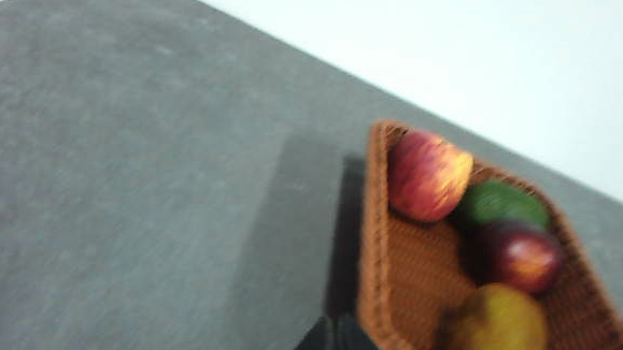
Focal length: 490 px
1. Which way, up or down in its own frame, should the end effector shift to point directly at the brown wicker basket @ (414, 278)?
In gripper coordinates, pointing straight at the brown wicker basket @ (414, 278) requires the gripper to move down.
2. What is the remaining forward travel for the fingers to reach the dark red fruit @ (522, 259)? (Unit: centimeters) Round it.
Measured along the approach axis, the fingertips are short of the dark red fruit @ (522, 259) by 22 centimeters.
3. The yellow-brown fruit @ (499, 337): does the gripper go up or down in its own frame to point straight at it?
In the gripper's own frame, the vertical direction toward the yellow-brown fruit @ (499, 337) is down.
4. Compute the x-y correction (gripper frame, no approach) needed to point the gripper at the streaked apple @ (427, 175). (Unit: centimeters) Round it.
Aligning the claw with the streaked apple @ (427, 175) in the end effector's frame takes 7 centimeters right and 4 centimeters down.
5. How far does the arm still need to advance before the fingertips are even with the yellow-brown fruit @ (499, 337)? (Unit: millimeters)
The axial distance from the jaws to the yellow-brown fruit @ (499, 337) is 126 millimeters.
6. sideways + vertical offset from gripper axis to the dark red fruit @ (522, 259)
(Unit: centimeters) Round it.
The in-plane displacement from the gripper axis to the dark red fruit @ (522, 259) amounts to 13 centimeters right and 9 centimeters down.
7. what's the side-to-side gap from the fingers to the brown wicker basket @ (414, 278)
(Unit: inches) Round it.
The side-to-side move that centers the gripper on the brown wicker basket @ (414, 278) is 2 inches right.
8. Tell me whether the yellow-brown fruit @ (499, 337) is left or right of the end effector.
From the hand's current position, the yellow-brown fruit @ (499, 337) is to the right.
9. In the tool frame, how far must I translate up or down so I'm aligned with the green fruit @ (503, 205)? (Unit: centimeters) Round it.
The up/down move of the end effector in its own frame that lines it up with the green fruit @ (503, 205) is 7 centimeters down.
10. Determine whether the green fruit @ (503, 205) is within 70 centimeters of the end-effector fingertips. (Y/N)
Y.
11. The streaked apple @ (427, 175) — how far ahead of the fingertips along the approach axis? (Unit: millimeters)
The gripper's remaining advance to be level with the streaked apple @ (427, 175) is 266 millimeters.
